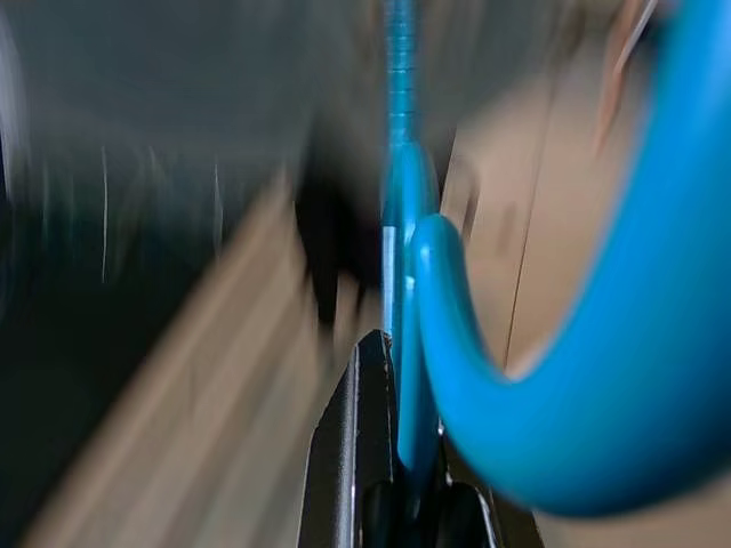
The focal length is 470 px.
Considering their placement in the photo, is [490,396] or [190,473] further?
[190,473]

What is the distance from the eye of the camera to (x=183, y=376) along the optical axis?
0.906 metres

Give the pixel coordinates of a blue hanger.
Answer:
(594, 377)

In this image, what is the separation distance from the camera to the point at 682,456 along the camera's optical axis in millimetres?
47

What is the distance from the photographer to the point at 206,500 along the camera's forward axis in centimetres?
78.4

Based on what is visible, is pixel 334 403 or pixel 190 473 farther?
pixel 190 473

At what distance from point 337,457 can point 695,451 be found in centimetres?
4.4

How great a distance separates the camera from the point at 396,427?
6.9 cm

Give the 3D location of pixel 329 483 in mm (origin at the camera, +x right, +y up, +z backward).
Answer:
(-5, -30, -65)

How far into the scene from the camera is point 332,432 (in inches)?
2.82

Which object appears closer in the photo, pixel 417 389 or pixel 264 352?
pixel 417 389

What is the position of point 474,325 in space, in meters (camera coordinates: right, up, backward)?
(0.015, -0.007, -0.061)

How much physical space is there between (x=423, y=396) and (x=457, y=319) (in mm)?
12

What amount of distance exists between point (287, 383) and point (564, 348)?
0.900 m

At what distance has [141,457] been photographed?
813 mm

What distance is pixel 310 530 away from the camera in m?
0.061

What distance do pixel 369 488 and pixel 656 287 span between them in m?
0.043

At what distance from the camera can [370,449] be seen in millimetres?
66
